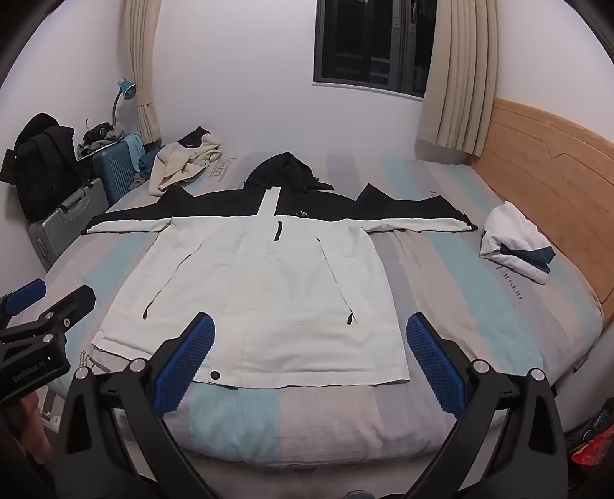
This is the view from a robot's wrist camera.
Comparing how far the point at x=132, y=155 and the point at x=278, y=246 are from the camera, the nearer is the point at x=278, y=246.
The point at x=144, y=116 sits 36.2 in from the camera.
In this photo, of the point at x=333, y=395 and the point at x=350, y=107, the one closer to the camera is the point at x=333, y=395.
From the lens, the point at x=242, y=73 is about 38.0 in away.
